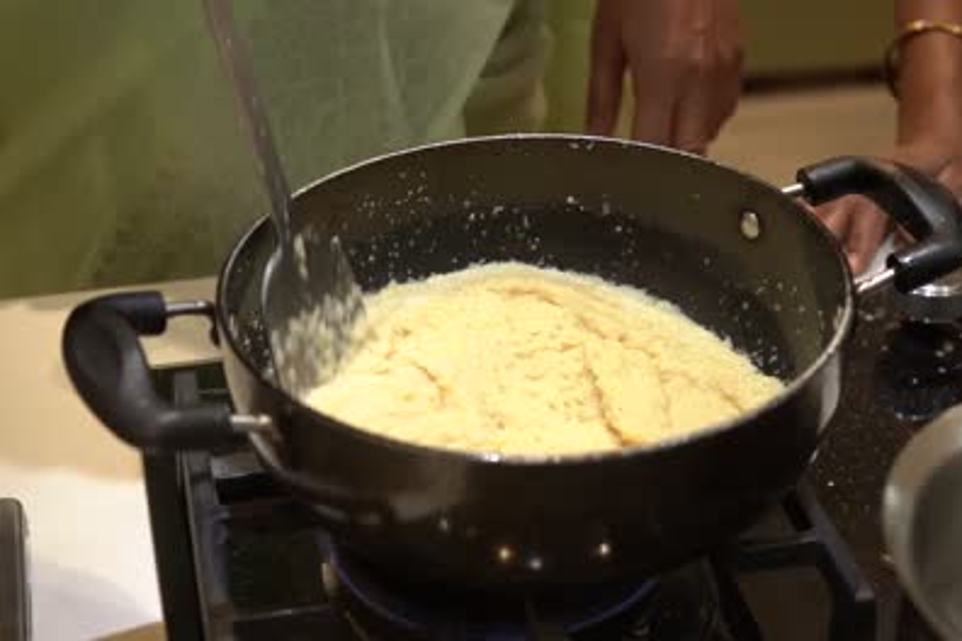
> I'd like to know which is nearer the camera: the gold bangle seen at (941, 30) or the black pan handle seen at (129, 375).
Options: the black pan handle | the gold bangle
the black pan handle
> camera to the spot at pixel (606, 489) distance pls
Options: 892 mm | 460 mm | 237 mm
892 mm
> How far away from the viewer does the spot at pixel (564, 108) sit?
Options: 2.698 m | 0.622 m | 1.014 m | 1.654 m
1.654 m
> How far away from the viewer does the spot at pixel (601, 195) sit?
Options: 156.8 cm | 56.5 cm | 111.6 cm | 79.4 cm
111.6 cm
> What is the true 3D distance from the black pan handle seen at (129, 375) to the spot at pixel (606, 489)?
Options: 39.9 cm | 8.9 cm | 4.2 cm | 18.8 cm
18.8 cm
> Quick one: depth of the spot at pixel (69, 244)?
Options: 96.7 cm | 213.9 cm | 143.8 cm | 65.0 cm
143.8 cm
